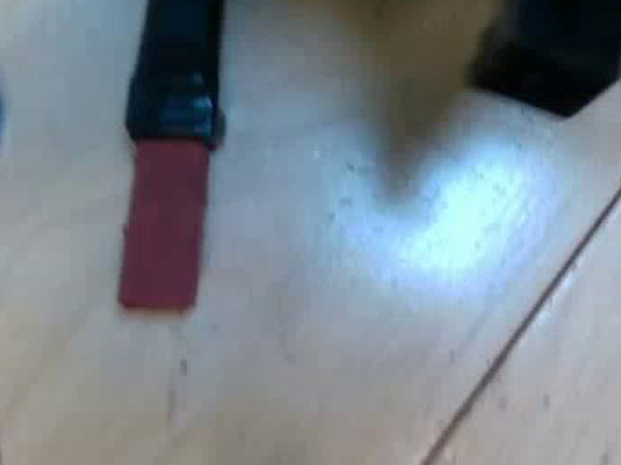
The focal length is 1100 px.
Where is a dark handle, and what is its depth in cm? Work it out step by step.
Position in the image: (173, 102)
Opposite edges: (145, 18), (221, 23)
Span in pixels = sqrt((221 - 145)^2 + (23 - 18)^2) = 76 px
Real span: about 2.1 cm
Depth = focal length * real span / span in pixels = 1100 * 2.1 / 76 = 30.4 cm
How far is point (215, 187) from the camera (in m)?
0.331
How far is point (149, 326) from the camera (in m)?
0.324
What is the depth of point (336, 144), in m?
0.335
